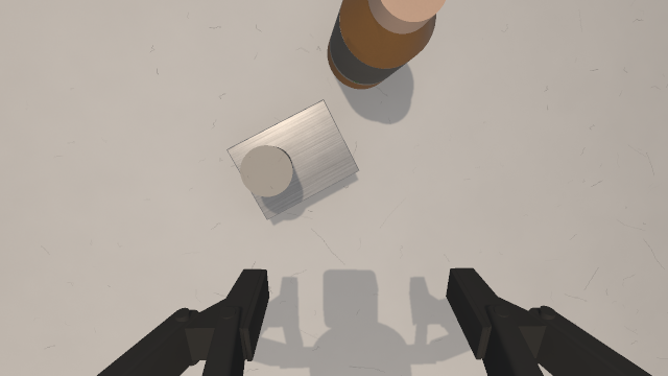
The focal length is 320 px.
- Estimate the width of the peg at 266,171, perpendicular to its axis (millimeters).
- about 25mm
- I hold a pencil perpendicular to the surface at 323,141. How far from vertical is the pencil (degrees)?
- about 0°
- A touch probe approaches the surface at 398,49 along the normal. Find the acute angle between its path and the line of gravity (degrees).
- about 62°
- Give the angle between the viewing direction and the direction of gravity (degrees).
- about 10°
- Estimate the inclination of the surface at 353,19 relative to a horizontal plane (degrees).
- about 62°
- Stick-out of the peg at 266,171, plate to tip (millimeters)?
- about 44mm
